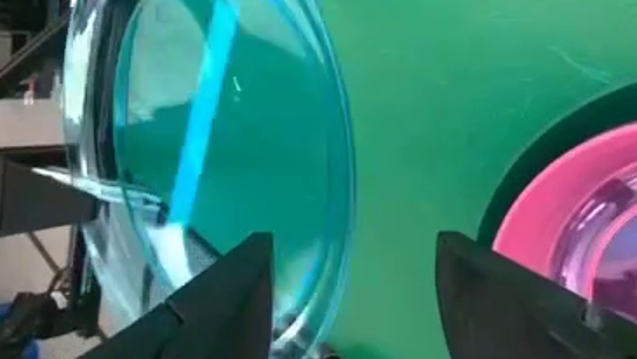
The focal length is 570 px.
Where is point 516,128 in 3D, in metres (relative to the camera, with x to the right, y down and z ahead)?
(0.119, -0.031, 0.345)

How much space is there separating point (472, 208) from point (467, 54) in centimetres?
9.8

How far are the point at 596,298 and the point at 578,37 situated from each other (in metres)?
0.140

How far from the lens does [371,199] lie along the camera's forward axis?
16.86 inches

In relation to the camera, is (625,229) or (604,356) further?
(625,229)

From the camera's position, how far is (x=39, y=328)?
29.24 inches

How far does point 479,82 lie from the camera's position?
0.358 metres

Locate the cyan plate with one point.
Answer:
[209,117]

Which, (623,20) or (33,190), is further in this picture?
(623,20)

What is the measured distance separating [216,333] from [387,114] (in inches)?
14.01

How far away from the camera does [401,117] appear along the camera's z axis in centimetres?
40.3

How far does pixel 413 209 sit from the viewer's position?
0.404 metres

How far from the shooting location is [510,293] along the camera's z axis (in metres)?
0.080

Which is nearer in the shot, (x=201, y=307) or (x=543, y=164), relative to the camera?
(x=201, y=307)

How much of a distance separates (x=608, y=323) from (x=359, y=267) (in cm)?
37.6

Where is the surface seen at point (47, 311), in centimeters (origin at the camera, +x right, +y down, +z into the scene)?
(-37.0, 17.9, 76.5)

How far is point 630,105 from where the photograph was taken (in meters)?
0.268

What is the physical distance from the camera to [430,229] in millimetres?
395
